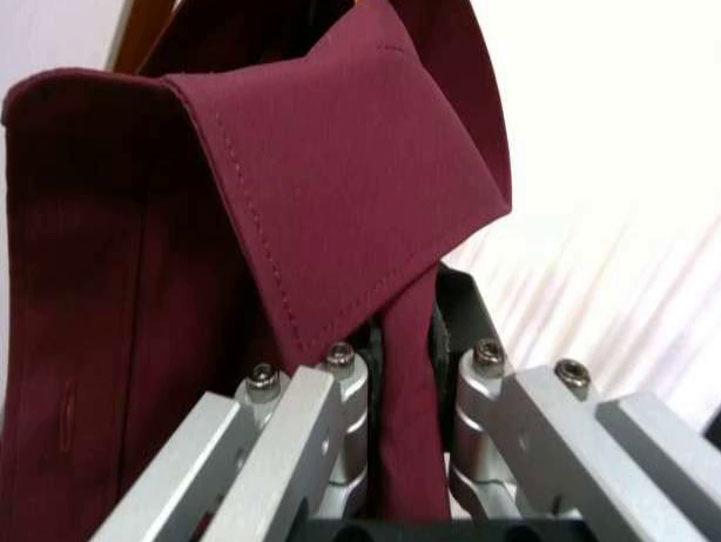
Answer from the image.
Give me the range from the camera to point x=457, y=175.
12.1 cm

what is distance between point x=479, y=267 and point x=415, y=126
36.0 cm

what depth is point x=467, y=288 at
12.1 cm

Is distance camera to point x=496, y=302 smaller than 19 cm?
No

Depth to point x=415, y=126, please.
12.0 cm

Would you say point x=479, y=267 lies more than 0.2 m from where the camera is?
Yes

